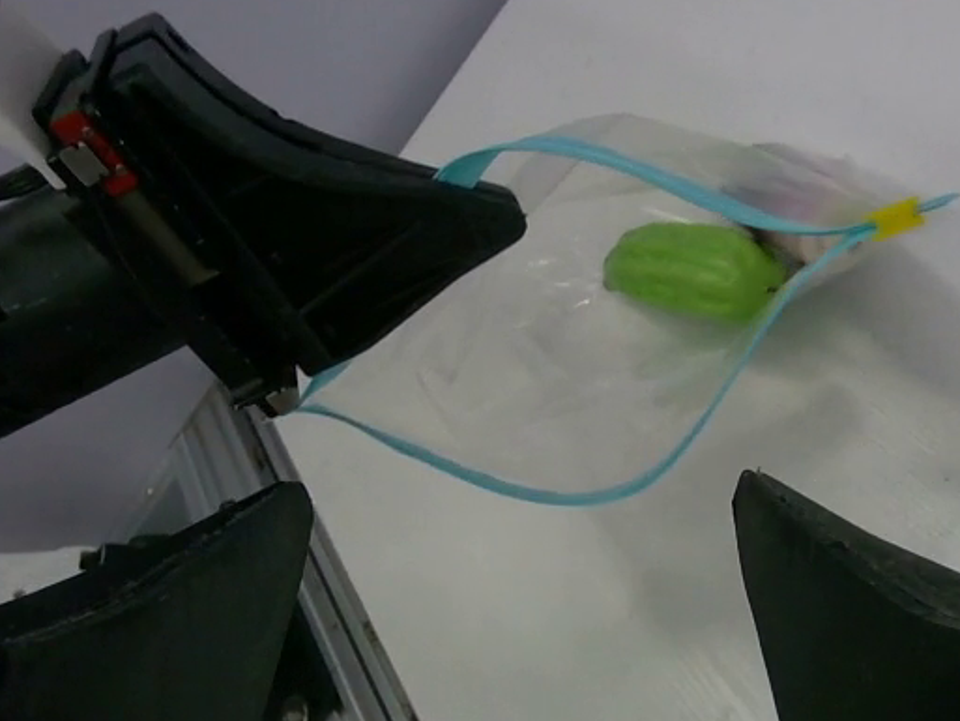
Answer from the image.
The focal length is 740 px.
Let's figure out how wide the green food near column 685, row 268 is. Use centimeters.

4.4 cm

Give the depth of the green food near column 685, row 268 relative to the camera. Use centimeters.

36.4 cm

